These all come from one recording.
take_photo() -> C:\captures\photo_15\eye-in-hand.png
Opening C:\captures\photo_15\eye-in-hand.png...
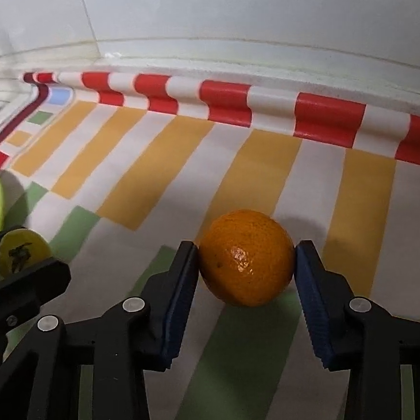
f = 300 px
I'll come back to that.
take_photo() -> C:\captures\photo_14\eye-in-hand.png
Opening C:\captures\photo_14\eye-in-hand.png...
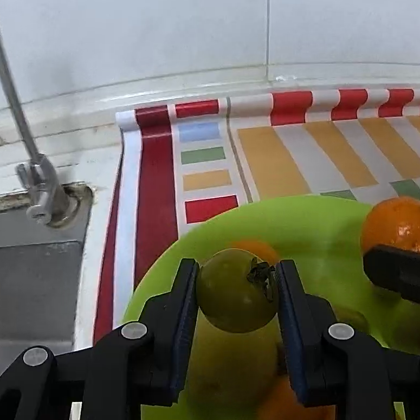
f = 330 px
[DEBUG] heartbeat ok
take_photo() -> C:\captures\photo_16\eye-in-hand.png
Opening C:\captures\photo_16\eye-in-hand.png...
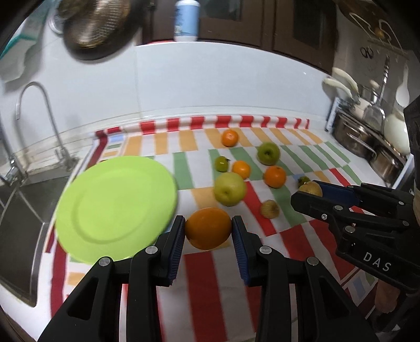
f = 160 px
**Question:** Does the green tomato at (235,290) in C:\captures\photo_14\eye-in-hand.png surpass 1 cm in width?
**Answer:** Yes

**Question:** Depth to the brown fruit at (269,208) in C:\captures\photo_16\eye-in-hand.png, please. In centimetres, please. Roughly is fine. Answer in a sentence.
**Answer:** The distance from the camera to the brown fruit at (269,208) in C:\captures\photo_16\eye-in-hand.png comes out to 21 cm.

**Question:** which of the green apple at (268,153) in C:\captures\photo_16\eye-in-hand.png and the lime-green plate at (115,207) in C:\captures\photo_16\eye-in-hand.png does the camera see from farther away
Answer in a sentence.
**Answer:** From the camera's viewpoint, the farther of the green apple at (268,153) in C:\captures\photo_16\eye-in-hand.png and the lime-green plate at (115,207) in C:\captures\photo_16\eye-in-hand.png is the green apple.

